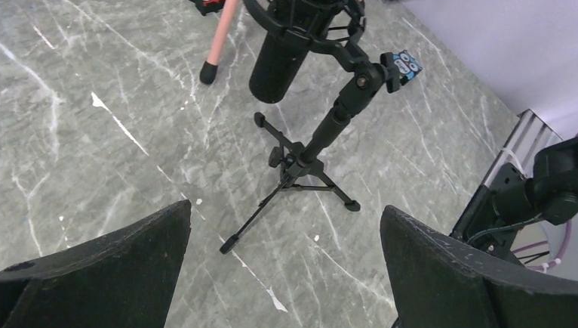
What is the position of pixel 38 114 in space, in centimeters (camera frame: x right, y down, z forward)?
(-26.3, -5.2, 34.8)

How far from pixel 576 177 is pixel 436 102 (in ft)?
0.82

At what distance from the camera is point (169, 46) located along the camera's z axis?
0.44 m

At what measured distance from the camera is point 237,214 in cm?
37.0

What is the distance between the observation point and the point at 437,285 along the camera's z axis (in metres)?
0.09

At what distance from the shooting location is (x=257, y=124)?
424 mm

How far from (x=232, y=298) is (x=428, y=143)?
380 millimetres

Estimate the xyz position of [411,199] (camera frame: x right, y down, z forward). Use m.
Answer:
(0.176, 0.051, 0.460)

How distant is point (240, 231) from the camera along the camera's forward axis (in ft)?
1.17

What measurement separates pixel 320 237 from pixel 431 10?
56.9 centimetres

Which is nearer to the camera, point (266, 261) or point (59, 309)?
point (59, 309)

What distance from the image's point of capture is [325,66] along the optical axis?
20.45 inches

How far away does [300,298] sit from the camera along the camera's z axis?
0.35 meters

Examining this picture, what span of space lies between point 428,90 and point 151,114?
1.520 ft

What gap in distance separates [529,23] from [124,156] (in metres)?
0.70

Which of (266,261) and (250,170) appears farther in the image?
(250,170)

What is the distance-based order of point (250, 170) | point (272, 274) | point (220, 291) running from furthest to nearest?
point (250, 170)
point (272, 274)
point (220, 291)

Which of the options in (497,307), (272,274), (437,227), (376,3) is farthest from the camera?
(376,3)

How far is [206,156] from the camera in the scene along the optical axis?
0.39 m

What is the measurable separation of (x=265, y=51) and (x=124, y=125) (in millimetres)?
198

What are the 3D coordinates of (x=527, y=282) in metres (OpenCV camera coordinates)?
(0.048, 0.024, 0.062)

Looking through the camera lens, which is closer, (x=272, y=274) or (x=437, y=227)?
(x=272, y=274)

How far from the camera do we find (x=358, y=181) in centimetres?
44.3
